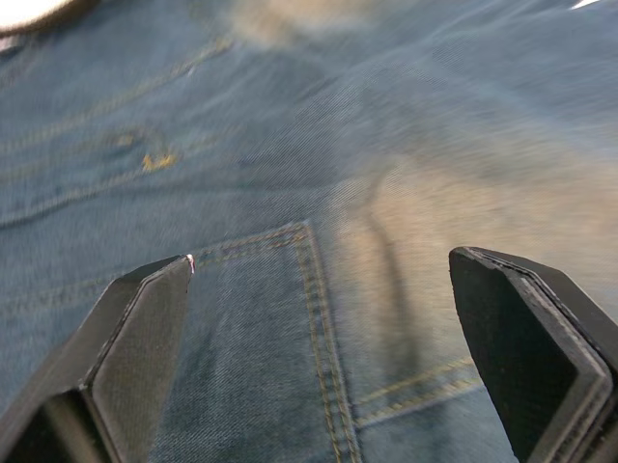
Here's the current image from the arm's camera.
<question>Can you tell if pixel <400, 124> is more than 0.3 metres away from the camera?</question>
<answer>Nope.</answer>
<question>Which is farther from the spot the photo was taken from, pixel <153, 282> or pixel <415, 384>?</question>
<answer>Pixel <415, 384>.</answer>
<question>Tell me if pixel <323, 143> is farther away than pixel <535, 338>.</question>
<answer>Yep.</answer>
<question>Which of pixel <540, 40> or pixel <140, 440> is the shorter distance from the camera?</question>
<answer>Pixel <140, 440>.</answer>
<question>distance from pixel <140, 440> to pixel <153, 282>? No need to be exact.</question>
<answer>~0.03 metres.</answer>
